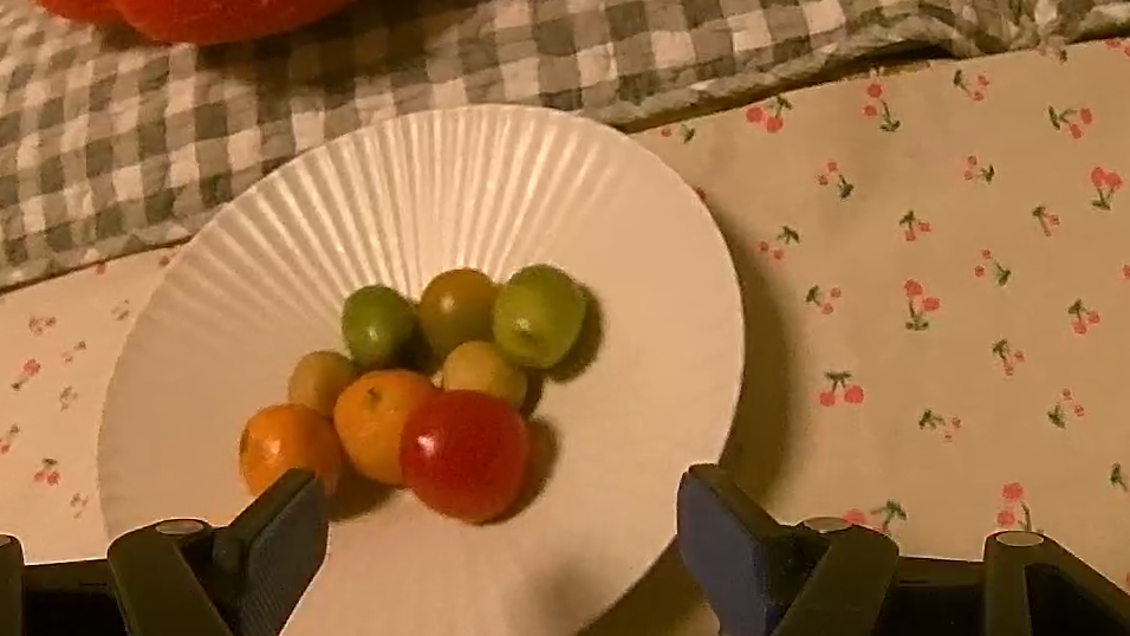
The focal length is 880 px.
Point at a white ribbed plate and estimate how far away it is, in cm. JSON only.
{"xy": [420, 605], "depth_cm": 22.9}
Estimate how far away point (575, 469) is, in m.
0.25
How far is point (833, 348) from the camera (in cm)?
26.7
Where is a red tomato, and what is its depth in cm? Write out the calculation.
Location: (466, 440)
Opposite edges: (401, 439), (527, 470)
Size in the image = √((527 - 401)² + (470 - 439)²) = 130 px
Real size ≈ 3.6 cm
Depth = focal length · real size / size in the image = 880 · 3.6 / 130 = 24.4 cm
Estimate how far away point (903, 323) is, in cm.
26.4
